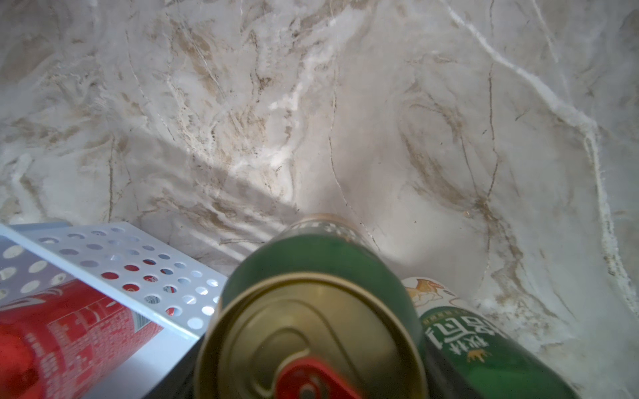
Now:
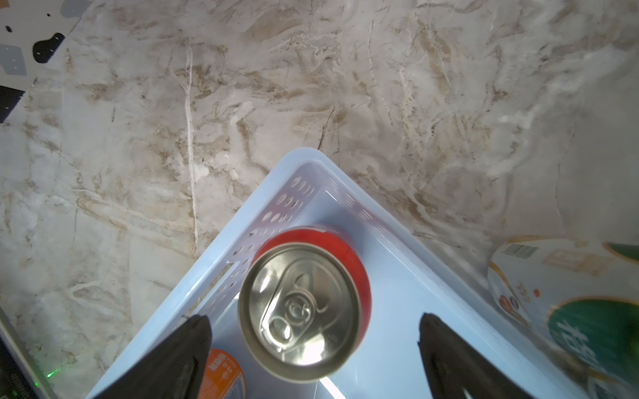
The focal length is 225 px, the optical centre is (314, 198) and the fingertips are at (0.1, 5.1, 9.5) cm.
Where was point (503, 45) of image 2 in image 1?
[256, 29]
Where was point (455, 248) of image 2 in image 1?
[259, 245]
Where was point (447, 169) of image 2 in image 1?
[235, 171]
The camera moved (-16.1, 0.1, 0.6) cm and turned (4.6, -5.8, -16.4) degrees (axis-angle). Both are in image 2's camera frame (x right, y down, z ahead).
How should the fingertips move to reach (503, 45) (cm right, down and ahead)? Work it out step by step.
In image 1: (256, 29)
Lens distortion: small
Without the rotation = (256, 29) rotated by (-4.6, 5.8, 16.4) degrees = (326, 51)
Disparity in x = 326 - 503 = -177 px
Pixels from centre = 326 - 314 = 12 px
Depth = (focal length * move right - pixels from centre * move ahead) / disparity = (225 * (-16.1) - 12 * 0.6) / (-177) = (-3622.5 - 7.2) / (-177) = -3629.7 / (-177) = 20.5 cm
Right of the camera: about 17.3 cm
Down from the camera: about -13.0 cm
From the fingertips = (right, down, depth) - fingertips = (17.3, -13.0, 20.5) - (0.1, 5.1, 9.5) = (17.2, -18.1, 11.0) cm
Is that point where the fingertips would close? no
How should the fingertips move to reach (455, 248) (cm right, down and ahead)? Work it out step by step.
In image 1: (259, 245)
Lens distortion: small
Without the rotation = (259, 245) rotated by (-4.6, 5.8, 16.4) degrees = (268, 248)
Disparity in x = 268 - 455 = -187 px
Pixels from centre = 268 - 314 = -46 px
Depth = (focal length * move right - pixels from centre * move ahead) / disparity = (225 * (-16.1) - (-46) * 0.6) / (-187) = (-3622.5 - (-27.6)) / (-187) = -3594.9 / (-187) = 19.2 cm
Right of the camera: about 12.0 cm
Down from the camera: about 4.0 cm
From the fingertips = (right, down, depth) - fingertips = (12.0, 4.0, 19.2) - (0.1, 5.1, 9.5) = (11.9, -1.1, 9.7) cm
Is that point where the fingertips would close? no
